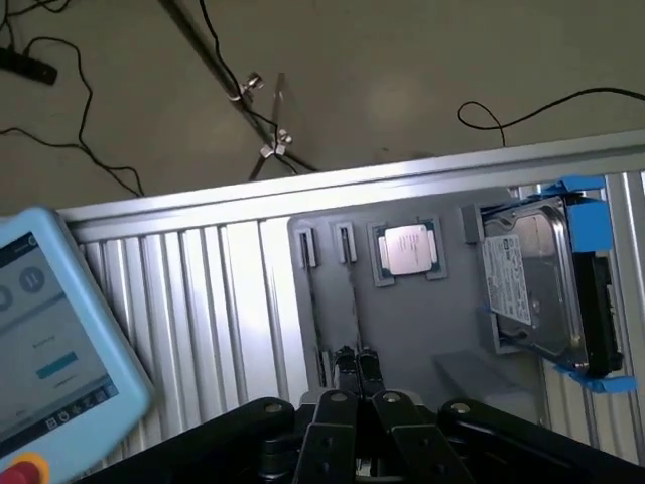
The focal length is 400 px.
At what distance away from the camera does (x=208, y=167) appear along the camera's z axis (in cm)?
126.9

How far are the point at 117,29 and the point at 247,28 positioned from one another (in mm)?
441

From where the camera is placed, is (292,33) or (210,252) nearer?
(210,252)

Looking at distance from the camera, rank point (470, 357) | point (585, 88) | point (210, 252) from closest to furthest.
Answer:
point (470, 357)
point (210, 252)
point (585, 88)

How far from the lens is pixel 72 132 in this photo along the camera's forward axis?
1.297m

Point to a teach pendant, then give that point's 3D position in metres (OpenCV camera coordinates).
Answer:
(50, 344), at (-0.240, 0.087, 0.347)

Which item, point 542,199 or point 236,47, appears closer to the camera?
point 542,199

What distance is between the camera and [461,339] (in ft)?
1.171

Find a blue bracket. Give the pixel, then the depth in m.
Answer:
[590, 226], 0.208 m

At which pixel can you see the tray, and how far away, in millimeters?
[443, 314], 358 millimeters

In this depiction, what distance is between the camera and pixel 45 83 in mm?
1307

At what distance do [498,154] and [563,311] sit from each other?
0.194 metres

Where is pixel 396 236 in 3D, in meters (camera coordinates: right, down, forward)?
(0.066, -0.009, 0.349)

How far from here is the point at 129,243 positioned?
0.384 meters

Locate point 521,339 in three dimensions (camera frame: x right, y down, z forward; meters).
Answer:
(0.144, 0.067, 0.283)

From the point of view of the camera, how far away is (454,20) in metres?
1.243

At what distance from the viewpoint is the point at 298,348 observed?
37.1 cm

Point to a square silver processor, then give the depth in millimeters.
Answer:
(405, 249), 349 millimeters

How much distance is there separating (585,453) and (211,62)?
1.542ft

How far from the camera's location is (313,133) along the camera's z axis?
4.092 ft

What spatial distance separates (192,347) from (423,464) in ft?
1.118
